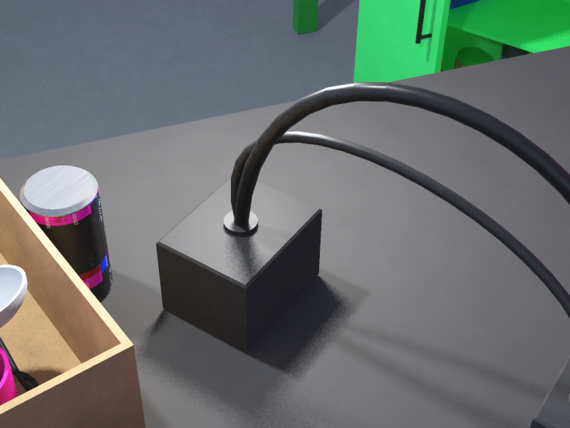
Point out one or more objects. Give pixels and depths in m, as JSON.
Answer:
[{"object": "can", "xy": [72, 221], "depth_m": 0.789}]

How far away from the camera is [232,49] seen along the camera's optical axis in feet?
9.50

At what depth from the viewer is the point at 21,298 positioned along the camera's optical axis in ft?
2.35

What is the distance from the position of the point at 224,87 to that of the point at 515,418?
2071 millimetres

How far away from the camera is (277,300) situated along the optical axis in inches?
32.85

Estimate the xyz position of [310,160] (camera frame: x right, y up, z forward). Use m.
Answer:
(0.028, 0.058, 1.028)

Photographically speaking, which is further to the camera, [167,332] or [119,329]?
[167,332]

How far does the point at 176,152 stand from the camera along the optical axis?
3.398 ft

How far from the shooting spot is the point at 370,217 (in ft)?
3.15

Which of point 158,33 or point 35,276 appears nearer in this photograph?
point 35,276

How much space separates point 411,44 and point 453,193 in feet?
4.42

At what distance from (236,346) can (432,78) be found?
1.594 ft

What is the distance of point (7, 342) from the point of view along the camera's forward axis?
2.715 feet

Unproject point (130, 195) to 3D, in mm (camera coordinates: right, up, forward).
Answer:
(-161, 19, 980)

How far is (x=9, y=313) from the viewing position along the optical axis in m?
0.70

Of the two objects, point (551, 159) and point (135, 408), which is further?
point (135, 408)

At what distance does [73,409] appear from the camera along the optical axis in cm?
67.5

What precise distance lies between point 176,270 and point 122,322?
3.22 inches
